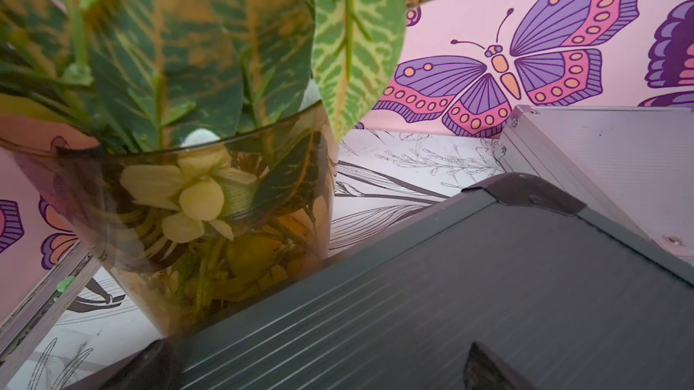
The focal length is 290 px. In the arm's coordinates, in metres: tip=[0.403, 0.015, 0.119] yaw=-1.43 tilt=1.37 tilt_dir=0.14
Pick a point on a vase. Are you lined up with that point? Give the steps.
Vase: at (194, 217)
Where the gripper would land if lowered straight down: (320, 377)
Gap right in the image ≈ -0.049 m
Gap up in the image ≈ 0.041 m
Image right, in the arm's axes = (cos(yaw), sin(yaw)) = (cos(-1.43), sin(-1.43)) = (0.140, -0.990)
Image up, in the arm's axes = (-sin(yaw), cos(yaw)) = (0.990, 0.140)
Move = gap right * image right + gap up * image up = -0.049 * (0.140, -0.990) + 0.041 * (0.990, 0.140) = (0.034, 0.054) m
Goal = tip + move = (0.403, 0.015) + (0.034, 0.054) = (0.437, 0.069) m
Length of the move = sqrt(0.034^2 + 0.054^2) = 0.064 m
Lined up (within 0.02 m)? 0.064 >= 0.02, so no
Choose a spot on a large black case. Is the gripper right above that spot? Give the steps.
Large black case: at (457, 298)
Where the gripper would land if lowered straight down: (320, 377)
Gap right in the image ≈ 0.060 m
Gap up in the image ≈ 0.029 m
Image right, in the arm's axes = (cos(yaw), sin(yaw)) = (cos(-1.43), sin(-1.43)) = (0.140, -0.990)
Image up, in the arm's axes = (-sin(yaw), cos(yaw)) = (0.990, 0.140)
Move = gap right * image right + gap up * image up = 0.060 * (0.140, -0.990) + 0.029 * (0.990, 0.140) = (0.037, -0.055) m
Goal = tip + move = (0.403, 0.015) + (0.037, -0.055) = (0.440, -0.040) m
Length of the move = sqrt(0.037^2 + (-0.055)^2) = 0.066 m
Lined up (within 0.02 m)? 0.066 >= 0.02, so no
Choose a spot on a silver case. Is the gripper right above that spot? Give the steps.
Silver case: at (638, 161)
Where the gripper would land if lowered straight down: (320, 377)
Gap right in the image ≈ 0.290 m
Gap up in the image ≈ 0.180 m
Image right, in the arm's axes = (cos(yaw), sin(yaw)) = (cos(-1.43), sin(-1.43)) = (0.140, -0.990)
Image up, in the arm's axes = (-sin(yaw), cos(yaw)) = (0.990, 0.140)
Move = gap right * image right + gap up * image up = 0.290 * (0.140, -0.990) + 0.180 * (0.990, 0.140) = (0.219, -0.262) m
Goal = tip + move = (0.403, 0.015) + (0.219, -0.262) = (0.622, -0.247) m
Length of the move = sqrt(0.219^2 + (-0.262)^2) = 0.341 m
Lined up (within 0.02 m)? 0.341 >= 0.02, so no
